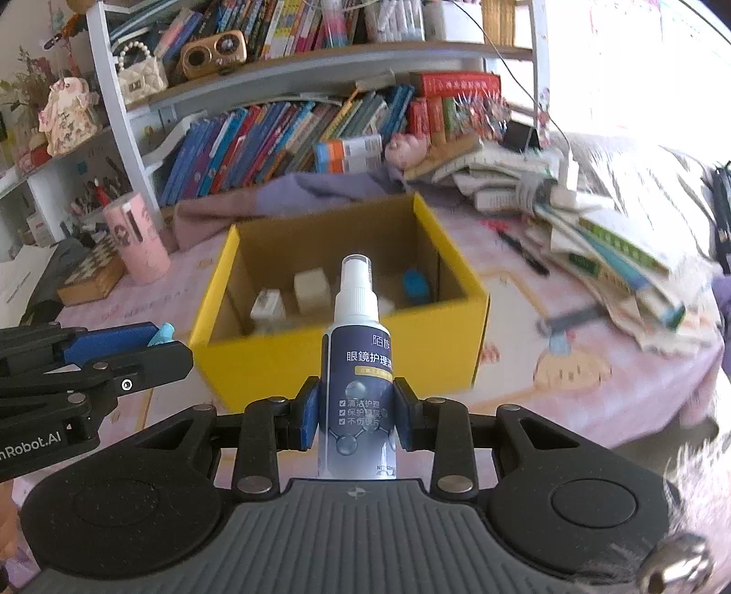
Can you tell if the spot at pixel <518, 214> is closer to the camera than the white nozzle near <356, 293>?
no
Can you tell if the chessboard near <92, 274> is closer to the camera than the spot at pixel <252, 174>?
yes
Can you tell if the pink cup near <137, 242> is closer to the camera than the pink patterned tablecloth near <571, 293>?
no
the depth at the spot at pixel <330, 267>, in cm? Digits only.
45.6
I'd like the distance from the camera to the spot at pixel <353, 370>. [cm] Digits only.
12.6
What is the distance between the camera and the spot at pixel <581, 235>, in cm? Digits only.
41.8
